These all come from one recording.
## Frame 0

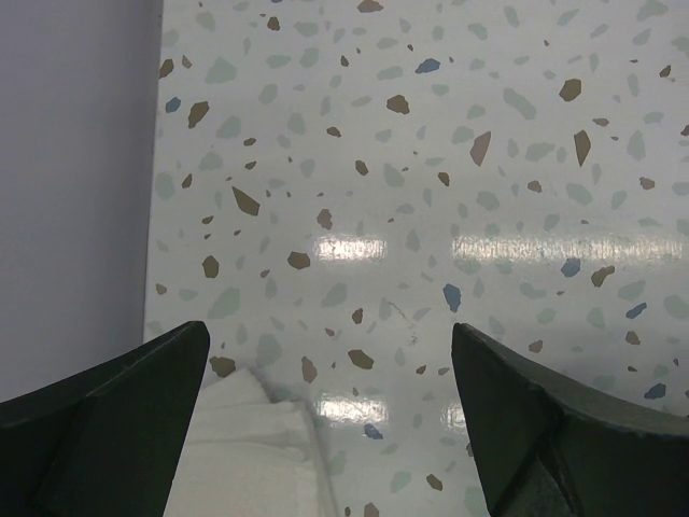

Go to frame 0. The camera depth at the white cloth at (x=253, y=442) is 30.6 centimeters.
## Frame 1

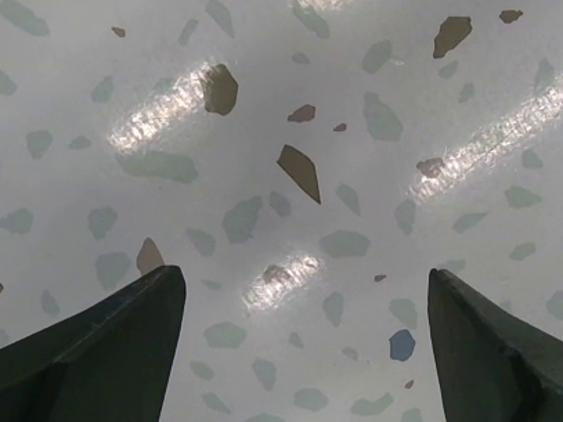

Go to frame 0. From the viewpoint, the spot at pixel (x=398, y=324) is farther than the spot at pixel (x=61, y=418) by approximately 25.2 centimeters.
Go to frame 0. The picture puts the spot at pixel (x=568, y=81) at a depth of 31.8 centimeters.
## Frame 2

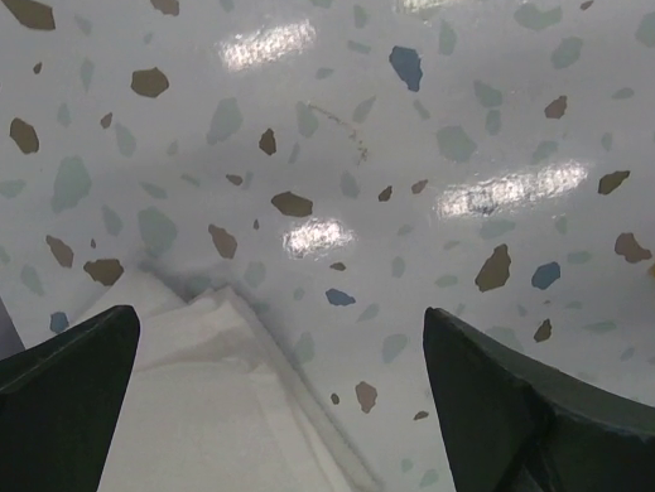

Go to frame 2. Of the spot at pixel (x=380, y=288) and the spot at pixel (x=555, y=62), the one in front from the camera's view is the spot at pixel (x=555, y=62).
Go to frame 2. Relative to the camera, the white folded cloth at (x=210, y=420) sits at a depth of 26.1 centimeters.
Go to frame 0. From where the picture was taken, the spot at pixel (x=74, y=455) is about 7.6 centimeters away.
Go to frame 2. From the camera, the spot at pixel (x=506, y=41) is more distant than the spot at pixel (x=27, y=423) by 13.2 centimeters.
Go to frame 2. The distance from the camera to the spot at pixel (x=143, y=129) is 24.2 centimeters.
